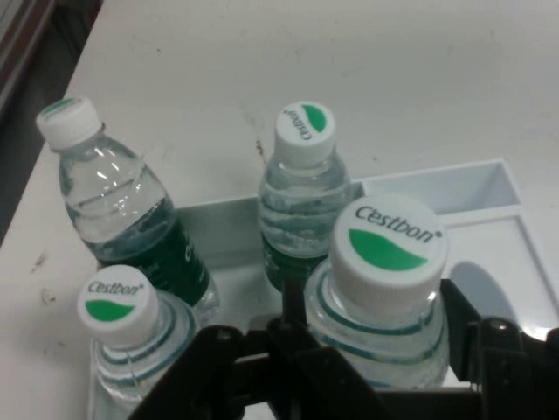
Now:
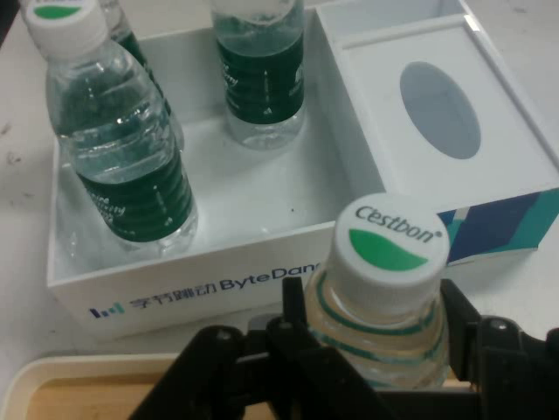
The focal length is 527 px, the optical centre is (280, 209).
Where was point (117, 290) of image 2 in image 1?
out of view
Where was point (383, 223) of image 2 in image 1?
moved
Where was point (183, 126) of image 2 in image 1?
[219, 272]
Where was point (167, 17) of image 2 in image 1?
[206, 133]
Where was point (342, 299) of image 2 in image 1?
moved
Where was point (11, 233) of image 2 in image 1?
[44, 389]
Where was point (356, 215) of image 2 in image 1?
moved
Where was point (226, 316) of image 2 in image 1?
out of view
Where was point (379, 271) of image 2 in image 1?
moved
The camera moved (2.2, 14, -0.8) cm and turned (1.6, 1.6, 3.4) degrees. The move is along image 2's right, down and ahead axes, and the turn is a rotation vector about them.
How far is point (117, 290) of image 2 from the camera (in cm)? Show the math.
In image 1: out of view, so can't triangulate
Depth ≈ 30.0 cm
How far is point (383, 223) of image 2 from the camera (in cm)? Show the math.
In image 1: it moved, so can't triangulate
Depth ≈ 15.1 cm
